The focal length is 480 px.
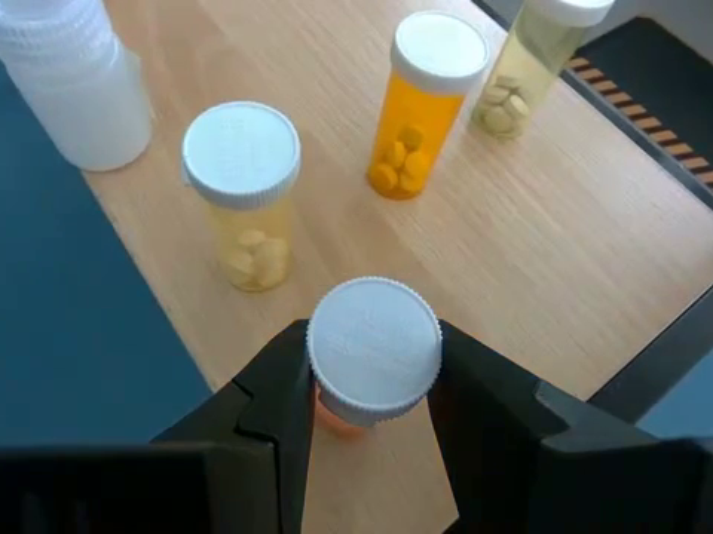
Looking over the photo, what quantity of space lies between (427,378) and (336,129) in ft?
0.420

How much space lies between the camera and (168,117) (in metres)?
0.182

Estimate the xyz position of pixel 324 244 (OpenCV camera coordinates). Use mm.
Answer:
(-11, -8, 166)

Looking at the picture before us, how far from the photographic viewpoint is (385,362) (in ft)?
0.285

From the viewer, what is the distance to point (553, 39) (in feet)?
0.514

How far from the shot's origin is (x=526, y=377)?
0.078 meters

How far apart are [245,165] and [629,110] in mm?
1875

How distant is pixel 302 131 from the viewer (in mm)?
187

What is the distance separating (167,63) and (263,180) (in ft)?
0.415

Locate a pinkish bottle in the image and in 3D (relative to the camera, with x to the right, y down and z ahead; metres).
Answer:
[373, 353], at (0.003, 0.016, 0.087)

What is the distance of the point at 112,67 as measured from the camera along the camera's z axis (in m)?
0.136

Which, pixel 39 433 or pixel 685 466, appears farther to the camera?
pixel 39 433

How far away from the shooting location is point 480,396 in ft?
0.250

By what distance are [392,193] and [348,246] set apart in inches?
1.04

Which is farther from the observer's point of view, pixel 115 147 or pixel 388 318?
pixel 115 147

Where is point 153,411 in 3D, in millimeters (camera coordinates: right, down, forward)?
(-114, 81, 266)

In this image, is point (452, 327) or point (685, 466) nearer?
point (685, 466)

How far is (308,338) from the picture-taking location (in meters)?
0.089
